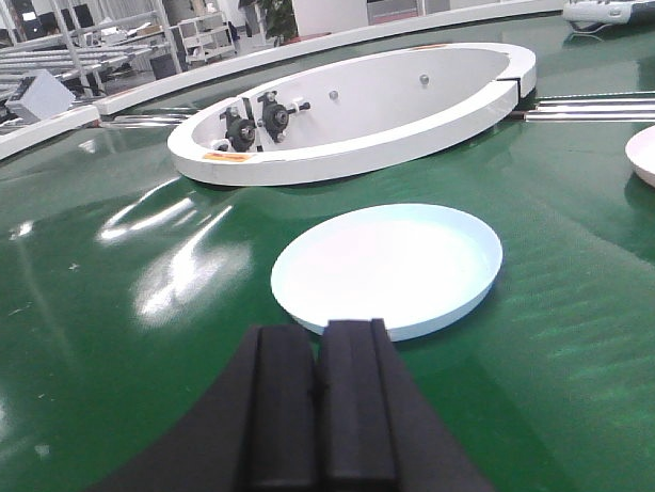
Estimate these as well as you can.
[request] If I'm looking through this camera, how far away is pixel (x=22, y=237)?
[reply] Pixel (x=22, y=237) sits about 68.4cm away.
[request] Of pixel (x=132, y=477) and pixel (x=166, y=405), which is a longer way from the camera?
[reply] Pixel (x=166, y=405) is the farther one.
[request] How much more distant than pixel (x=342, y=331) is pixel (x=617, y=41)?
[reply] Looks like 85.4cm.
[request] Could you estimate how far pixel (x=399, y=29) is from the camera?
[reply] I'd estimate 156.3cm.
